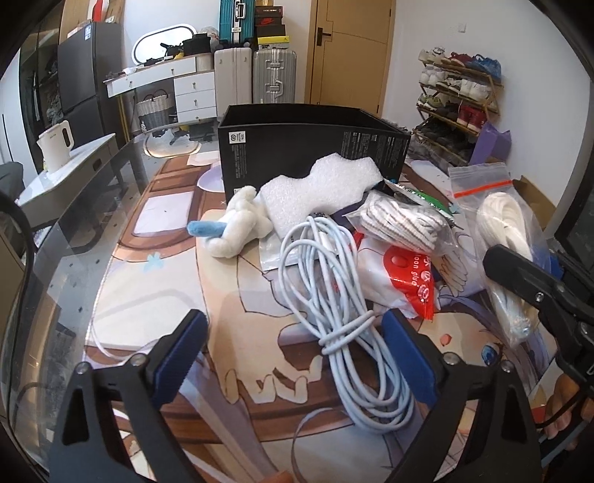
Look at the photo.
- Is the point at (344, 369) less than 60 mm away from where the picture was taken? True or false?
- False
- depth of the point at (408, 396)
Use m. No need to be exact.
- Looks like 0.09 m.
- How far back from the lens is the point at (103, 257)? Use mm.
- Its depth is about 149 mm.
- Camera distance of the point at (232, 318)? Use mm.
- Estimated at 125 mm.
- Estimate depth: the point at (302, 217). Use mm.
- Estimated at 146 mm.
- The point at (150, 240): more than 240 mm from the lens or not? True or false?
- False
